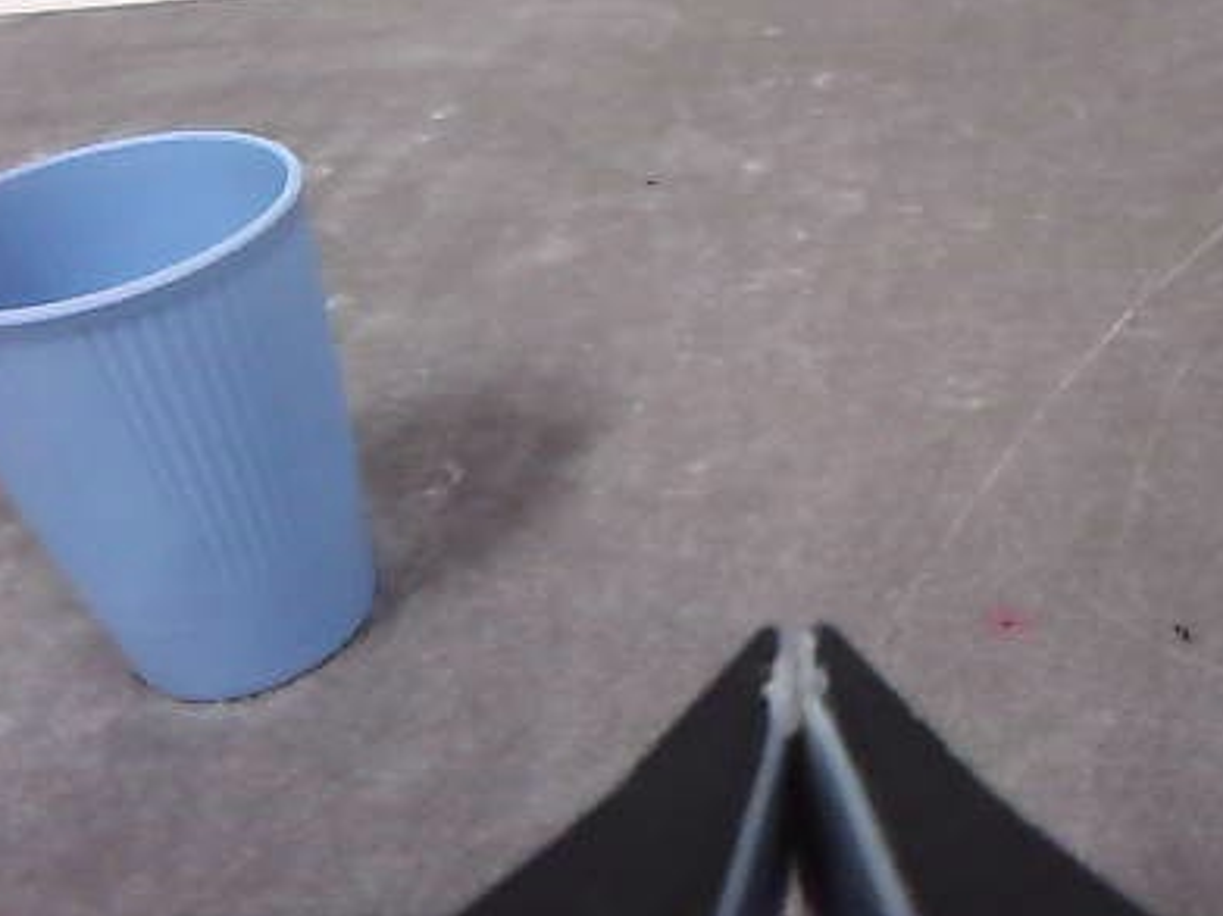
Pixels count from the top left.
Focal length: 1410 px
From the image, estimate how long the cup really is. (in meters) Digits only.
0.119

